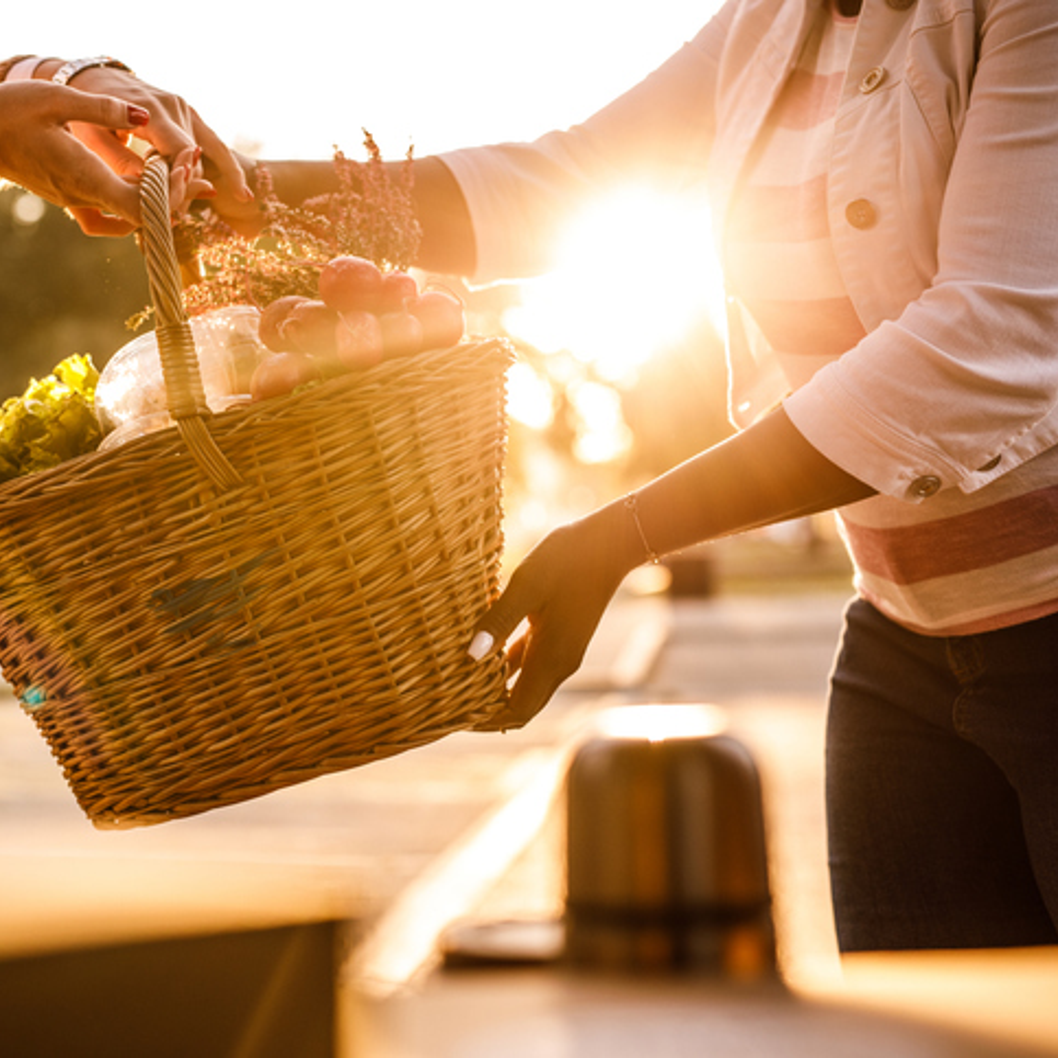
Operator: Width of the metal cylindrical container @ 667,859 please.
Robot: About 9 centimetres.
